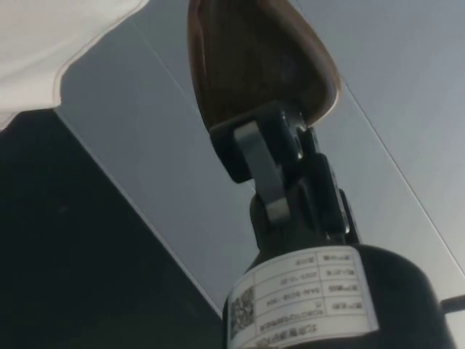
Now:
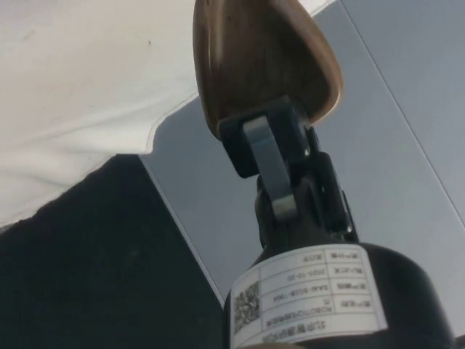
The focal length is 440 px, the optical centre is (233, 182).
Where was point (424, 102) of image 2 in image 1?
[334, 19]
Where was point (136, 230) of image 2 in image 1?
[63, 185]
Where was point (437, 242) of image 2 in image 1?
[356, 154]
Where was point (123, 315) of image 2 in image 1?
[64, 270]
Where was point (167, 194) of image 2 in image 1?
[89, 143]
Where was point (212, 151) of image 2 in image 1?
[129, 92]
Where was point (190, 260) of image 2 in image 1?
[125, 206]
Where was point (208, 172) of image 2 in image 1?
[128, 115]
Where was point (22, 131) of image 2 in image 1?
out of view
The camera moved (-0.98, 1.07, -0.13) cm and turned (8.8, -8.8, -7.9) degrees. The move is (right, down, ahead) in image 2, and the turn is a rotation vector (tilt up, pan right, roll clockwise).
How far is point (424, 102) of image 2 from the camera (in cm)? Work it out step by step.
Match in image 1: (334, 19)
Lens distortion: small
Corrected for the turn = (334, 19) rotated by (-8.8, 8.8, 7.9) degrees = (420, 106)
Parallax in x = 420 − 424 = -4 px, too small to triangulate
Depth by eye ≈ 116.6 cm
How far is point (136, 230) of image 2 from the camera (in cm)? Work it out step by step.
Match in image 1: (63, 185)
Lens distortion: small
Corrected for the turn = (63, 185) rotated by (-8.8, 8.8, 7.9) degrees = (132, 233)
Parallax in x = 132 − 136 = -4 px, too small to triangulate
Depth by eye ≈ 152.5 cm
